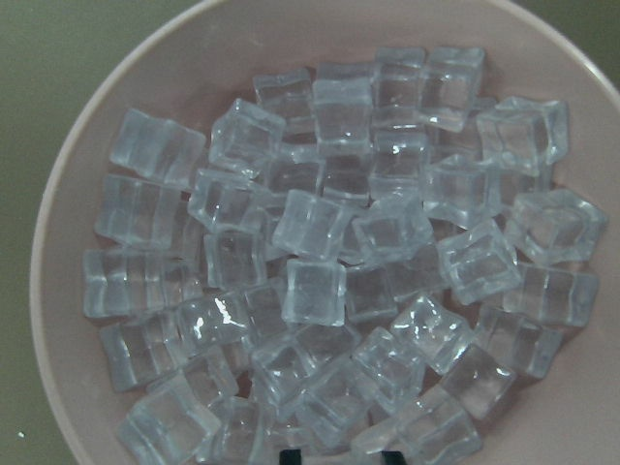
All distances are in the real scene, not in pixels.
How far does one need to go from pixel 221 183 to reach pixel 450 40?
102 mm

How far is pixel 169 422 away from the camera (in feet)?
0.49

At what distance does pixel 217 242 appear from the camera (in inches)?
7.07

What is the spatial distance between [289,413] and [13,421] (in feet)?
0.53

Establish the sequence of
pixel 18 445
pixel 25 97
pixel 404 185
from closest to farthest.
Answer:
pixel 404 185
pixel 18 445
pixel 25 97

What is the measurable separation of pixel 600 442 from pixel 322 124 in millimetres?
153

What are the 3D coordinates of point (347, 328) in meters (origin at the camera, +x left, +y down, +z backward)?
(-0.014, 0.037, -0.177)

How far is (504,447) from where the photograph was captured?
171 millimetres

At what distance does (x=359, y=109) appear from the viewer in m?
0.18

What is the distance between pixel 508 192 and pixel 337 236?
70 millimetres

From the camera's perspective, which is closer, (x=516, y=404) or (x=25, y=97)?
(x=516, y=404)

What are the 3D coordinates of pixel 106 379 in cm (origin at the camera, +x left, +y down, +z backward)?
(7.1, 5.0, -15.6)

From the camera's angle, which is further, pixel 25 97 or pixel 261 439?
pixel 25 97

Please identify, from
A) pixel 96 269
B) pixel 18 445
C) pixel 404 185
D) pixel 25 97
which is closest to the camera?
pixel 96 269

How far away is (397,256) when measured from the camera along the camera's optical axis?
18.0 centimetres

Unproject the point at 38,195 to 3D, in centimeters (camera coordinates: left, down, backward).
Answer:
(15.2, -2.2, -25.2)

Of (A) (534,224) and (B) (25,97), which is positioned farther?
(B) (25,97)

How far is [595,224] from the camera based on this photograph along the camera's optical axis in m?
0.17

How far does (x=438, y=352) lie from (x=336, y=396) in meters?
0.04

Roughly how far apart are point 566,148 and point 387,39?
3.11 inches

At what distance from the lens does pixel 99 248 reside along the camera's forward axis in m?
0.17

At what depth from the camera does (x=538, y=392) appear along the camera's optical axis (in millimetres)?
171

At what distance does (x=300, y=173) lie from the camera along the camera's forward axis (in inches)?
7.25
